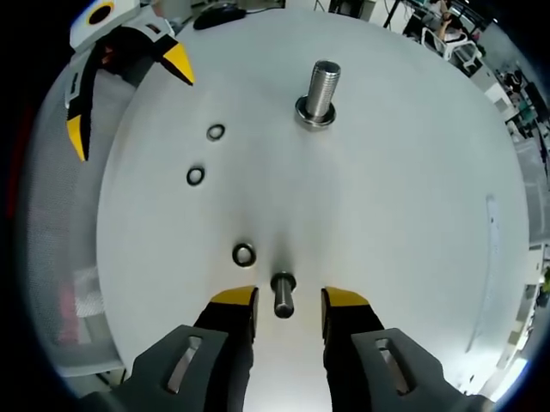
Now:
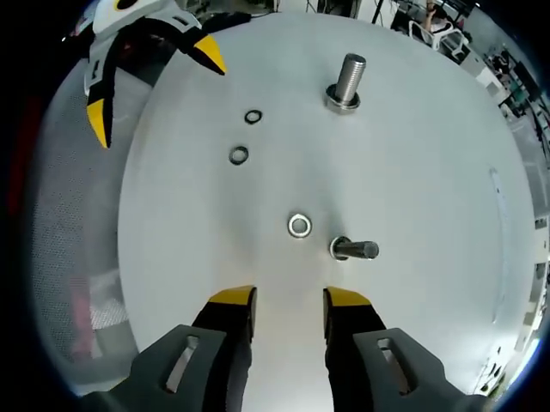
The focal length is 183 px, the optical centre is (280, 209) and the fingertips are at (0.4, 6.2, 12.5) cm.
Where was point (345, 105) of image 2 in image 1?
[317, 121]
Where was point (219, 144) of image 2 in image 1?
[181, 161]
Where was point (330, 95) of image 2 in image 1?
[300, 110]
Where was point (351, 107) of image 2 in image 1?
[324, 124]
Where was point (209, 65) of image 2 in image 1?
[178, 75]
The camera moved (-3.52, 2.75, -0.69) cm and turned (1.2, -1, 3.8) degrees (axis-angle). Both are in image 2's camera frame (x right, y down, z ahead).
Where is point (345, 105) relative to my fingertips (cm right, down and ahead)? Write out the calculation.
Same point in image 1: (317, 121)
Lens distortion: too large to triangulate
Depth by eye: about 15.0 cm
Right of the camera: about 6.4 cm
Down from the camera: about -10.3 cm
Offset = (right, down, depth) - fingertips = (6.4, -10.3, 15.0) - (0.4, 6.2, 12.5) = (6.0, -16.5, 2.5) cm
Between the fingers? no
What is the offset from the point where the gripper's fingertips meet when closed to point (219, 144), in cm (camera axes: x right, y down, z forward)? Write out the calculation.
Same point in image 1: (181, 161)
Lens distortion: too large to triangulate
Depth by eye: about 16.1 cm
Right of the camera: about -5.8 cm
Down from the camera: about -6.3 cm
Offset = (right, down, depth) - fingertips = (-5.8, -6.3, 16.1) - (0.4, 6.2, 12.5) = (-6.2, -12.5, 3.6) cm
Between the fingers? no
